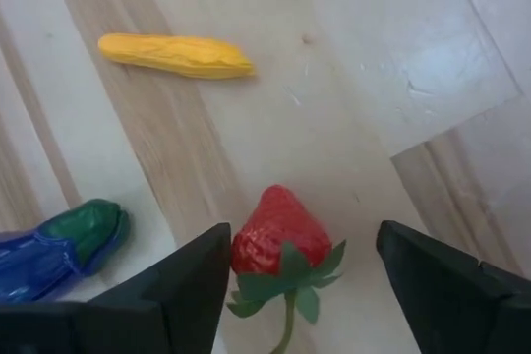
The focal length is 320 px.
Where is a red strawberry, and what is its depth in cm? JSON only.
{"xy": [278, 247], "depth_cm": 8.8}
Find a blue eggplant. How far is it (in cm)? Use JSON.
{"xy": [41, 258], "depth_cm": 12.1}
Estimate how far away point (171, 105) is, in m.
0.130
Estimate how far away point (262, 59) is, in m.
0.119
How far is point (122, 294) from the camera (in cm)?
6.0
